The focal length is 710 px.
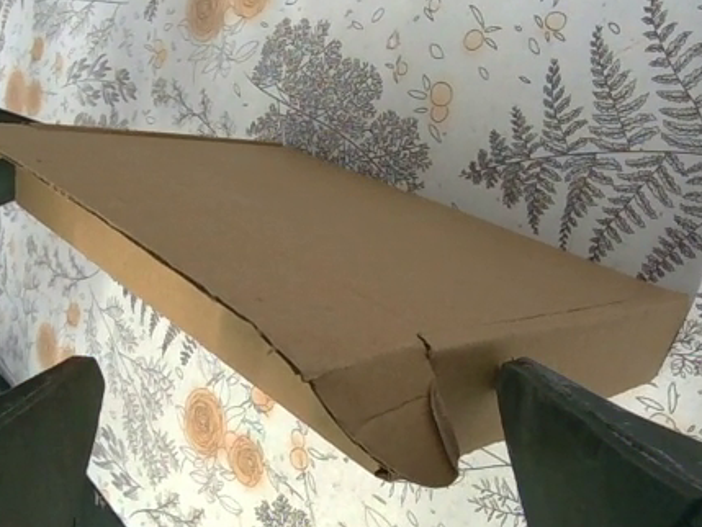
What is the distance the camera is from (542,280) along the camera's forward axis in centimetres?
20.4

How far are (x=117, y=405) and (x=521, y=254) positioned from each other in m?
0.335

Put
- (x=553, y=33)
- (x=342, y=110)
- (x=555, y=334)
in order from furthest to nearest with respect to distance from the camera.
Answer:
(x=342, y=110) > (x=553, y=33) > (x=555, y=334)

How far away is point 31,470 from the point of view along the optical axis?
10.8cm

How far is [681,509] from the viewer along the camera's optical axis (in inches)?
3.12

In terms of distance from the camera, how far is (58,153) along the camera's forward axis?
22.8cm

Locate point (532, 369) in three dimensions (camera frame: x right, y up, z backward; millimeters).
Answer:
(34, -20, -135)

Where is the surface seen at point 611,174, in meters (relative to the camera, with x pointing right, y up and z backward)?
(0.087, 0.030, -0.246)

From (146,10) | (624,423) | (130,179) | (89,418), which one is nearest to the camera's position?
(624,423)

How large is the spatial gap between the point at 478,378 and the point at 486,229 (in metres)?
0.118

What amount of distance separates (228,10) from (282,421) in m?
0.224

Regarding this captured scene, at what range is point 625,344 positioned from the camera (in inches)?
7.95

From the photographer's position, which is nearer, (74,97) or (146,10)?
(146,10)

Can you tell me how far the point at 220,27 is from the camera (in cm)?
39.3

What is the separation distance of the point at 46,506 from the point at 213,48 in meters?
0.327

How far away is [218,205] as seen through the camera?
20.8 cm

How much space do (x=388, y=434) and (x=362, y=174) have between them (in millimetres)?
203

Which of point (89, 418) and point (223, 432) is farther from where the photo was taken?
point (223, 432)

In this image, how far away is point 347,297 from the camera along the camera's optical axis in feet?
0.515

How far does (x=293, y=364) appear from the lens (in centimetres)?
12.3

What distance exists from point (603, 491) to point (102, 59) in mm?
471

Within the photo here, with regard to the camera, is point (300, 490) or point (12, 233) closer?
point (300, 490)

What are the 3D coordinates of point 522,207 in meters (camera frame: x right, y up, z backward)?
(0.063, 0.021, -0.268)
